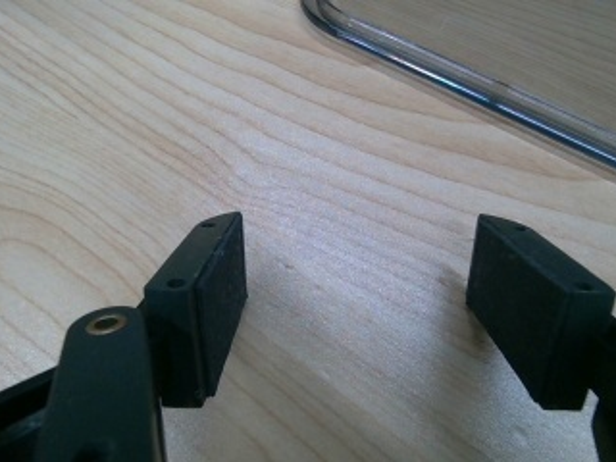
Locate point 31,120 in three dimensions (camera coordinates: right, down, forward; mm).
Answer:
(-90, -36, 139)

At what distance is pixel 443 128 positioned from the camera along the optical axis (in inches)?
5.21

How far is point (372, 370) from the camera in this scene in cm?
9.7

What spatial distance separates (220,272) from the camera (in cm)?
7.6

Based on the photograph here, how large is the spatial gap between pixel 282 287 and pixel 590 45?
14.4cm

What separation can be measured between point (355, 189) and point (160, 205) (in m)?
0.06

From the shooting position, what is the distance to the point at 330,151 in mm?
129

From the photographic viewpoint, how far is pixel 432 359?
0.321ft

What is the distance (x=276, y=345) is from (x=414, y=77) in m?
0.10

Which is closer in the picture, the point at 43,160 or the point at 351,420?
the point at 351,420

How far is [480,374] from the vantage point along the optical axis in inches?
3.76

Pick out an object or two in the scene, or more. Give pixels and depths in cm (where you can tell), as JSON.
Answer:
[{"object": "wooden table", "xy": [62, 124], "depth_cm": 13.8}, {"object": "clear lid", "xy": [532, 58]}]

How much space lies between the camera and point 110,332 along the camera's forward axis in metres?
0.06

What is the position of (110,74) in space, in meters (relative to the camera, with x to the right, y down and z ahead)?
(-0.069, -0.055, 0.149)

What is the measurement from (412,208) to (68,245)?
95 millimetres

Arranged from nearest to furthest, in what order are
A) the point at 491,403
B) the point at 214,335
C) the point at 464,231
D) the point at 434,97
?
the point at 214,335
the point at 491,403
the point at 464,231
the point at 434,97

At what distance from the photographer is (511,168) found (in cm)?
12.4
